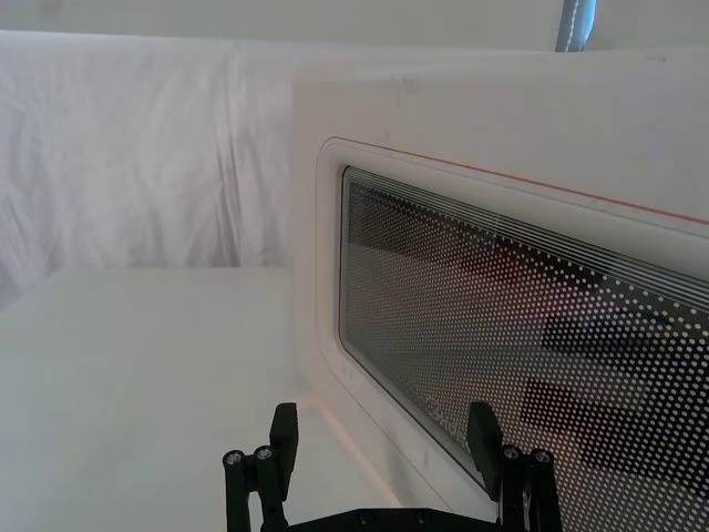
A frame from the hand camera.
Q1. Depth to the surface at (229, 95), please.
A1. 60.6 cm

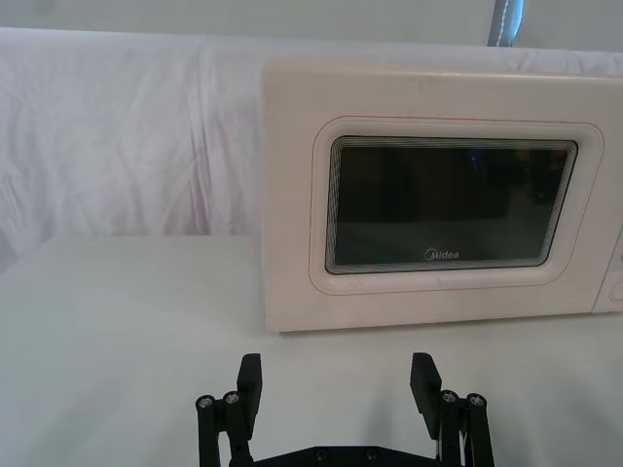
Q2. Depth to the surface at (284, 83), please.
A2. 27.8 cm

